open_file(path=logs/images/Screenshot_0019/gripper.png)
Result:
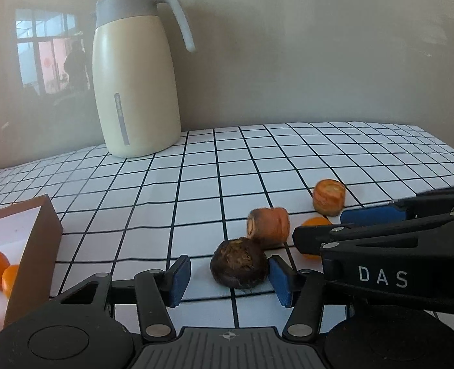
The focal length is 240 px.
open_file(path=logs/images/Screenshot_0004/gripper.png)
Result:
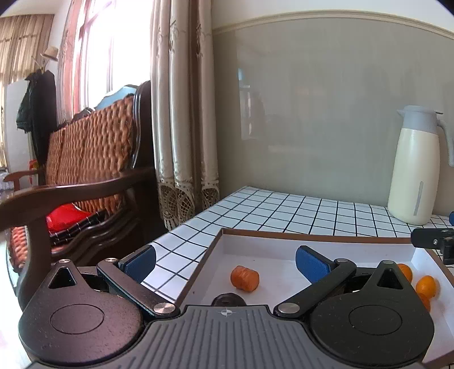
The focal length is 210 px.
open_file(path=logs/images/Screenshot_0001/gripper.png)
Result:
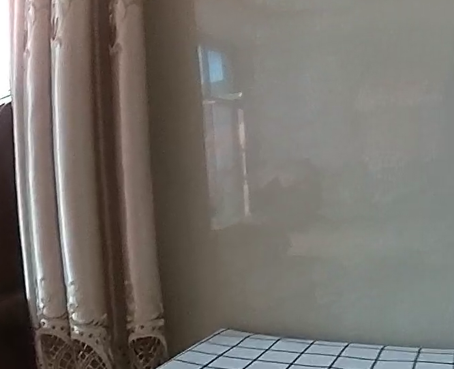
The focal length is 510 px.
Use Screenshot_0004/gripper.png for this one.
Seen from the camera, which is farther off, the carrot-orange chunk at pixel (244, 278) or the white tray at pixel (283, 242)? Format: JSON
{"result": "white tray"}
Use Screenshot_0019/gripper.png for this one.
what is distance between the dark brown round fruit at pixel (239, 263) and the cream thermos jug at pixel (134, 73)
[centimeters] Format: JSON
{"result_cm": 28.9}
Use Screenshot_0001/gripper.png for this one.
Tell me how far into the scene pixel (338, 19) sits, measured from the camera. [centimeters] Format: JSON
{"result_cm": 66.8}
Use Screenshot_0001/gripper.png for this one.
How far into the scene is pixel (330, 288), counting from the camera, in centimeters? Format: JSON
{"result_cm": 66.4}
